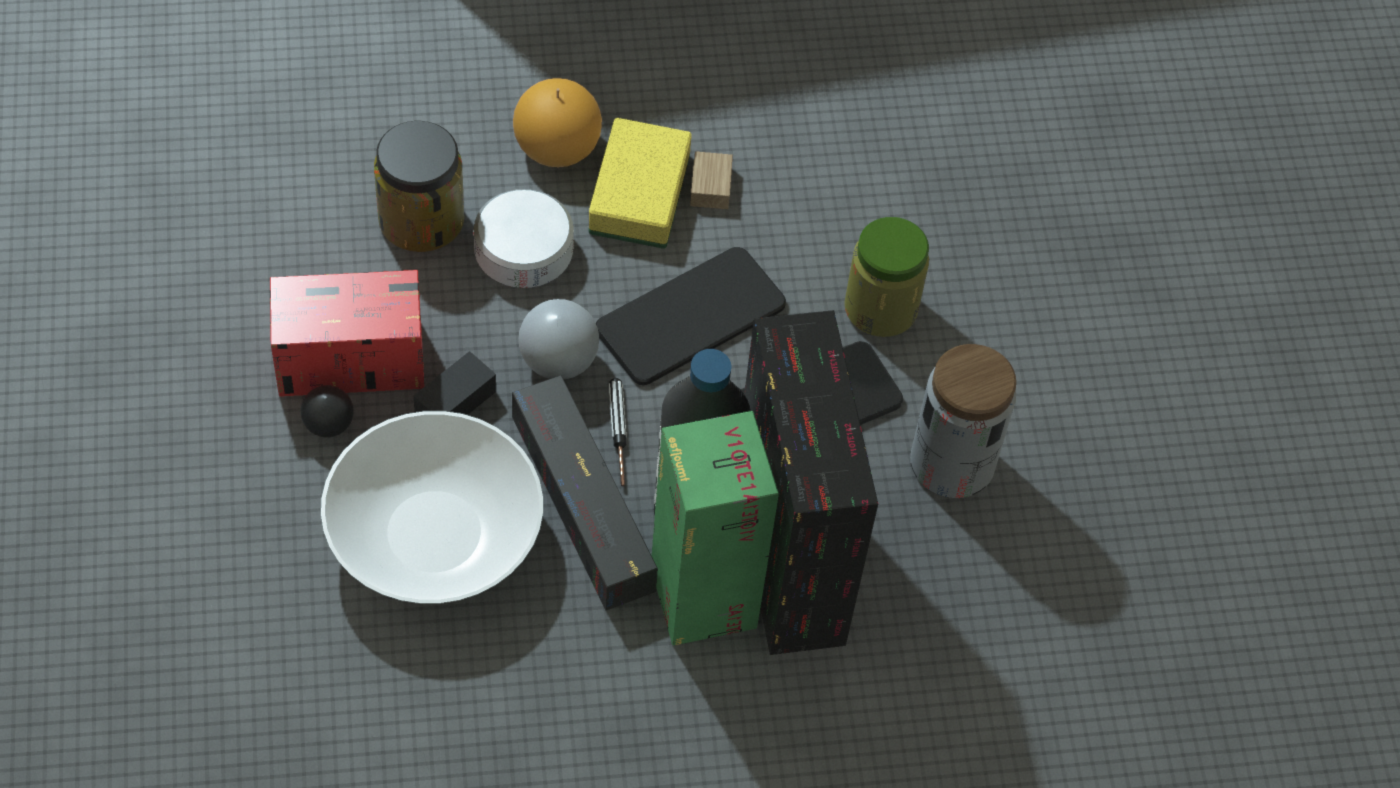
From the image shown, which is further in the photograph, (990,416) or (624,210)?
(624,210)

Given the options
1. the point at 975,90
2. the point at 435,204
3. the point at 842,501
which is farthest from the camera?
the point at 975,90

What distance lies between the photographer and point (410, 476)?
6.739 feet

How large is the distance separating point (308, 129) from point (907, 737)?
0.77m

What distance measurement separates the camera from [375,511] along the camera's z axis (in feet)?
6.68

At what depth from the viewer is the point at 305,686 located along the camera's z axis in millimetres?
1959

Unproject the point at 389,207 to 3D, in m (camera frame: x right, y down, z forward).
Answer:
(-0.261, -0.157, 2.136)

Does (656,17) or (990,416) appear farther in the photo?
(656,17)

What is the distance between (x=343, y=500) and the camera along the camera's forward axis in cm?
201.7

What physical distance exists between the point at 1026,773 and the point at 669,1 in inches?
32.07

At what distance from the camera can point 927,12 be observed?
7.741 ft

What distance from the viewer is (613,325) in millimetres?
2144

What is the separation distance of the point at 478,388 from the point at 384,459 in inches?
3.91

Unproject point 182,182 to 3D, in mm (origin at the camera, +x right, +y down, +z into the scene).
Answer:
(-450, -184, 2209)

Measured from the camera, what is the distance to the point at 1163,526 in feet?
6.82

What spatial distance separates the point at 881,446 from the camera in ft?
6.90

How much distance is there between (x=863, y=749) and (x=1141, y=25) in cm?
79.3
